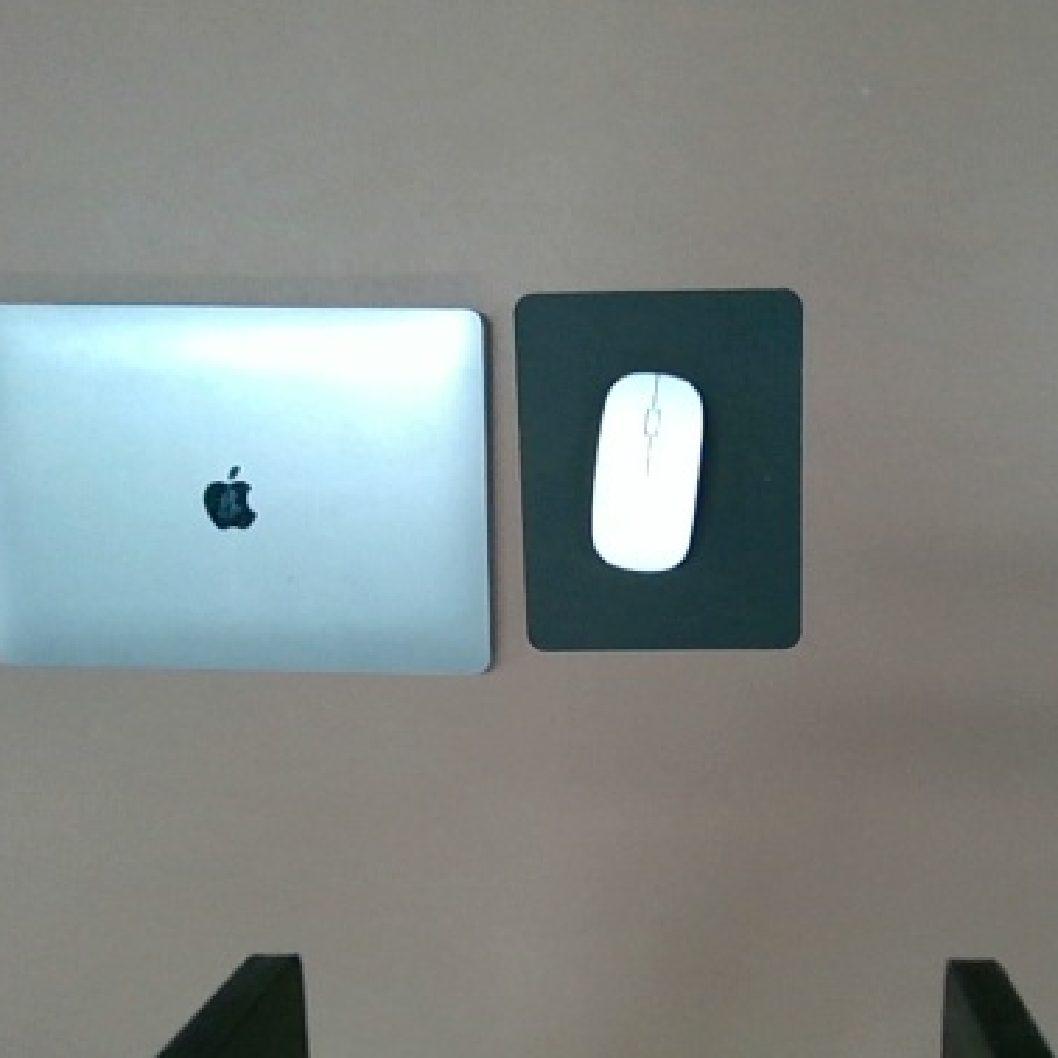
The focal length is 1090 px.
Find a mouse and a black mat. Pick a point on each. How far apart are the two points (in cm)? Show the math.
Mouse: at (647, 471), depth ~ 61.7 cm
Black mat: at (740, 597), depth ~ 64.7 cm
Difference in the image plane ~ 8.9 cm
Depth difference = 64.7 - 61.7 = 3.0 cm
Total distance = sqrt(difference in the image plane**2 + depth difference**2) = sqrt(8.9**2 + 3.0**2) = 9.4 cm
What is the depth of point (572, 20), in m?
0.586
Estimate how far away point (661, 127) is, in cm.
59.6
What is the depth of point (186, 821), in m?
0.676
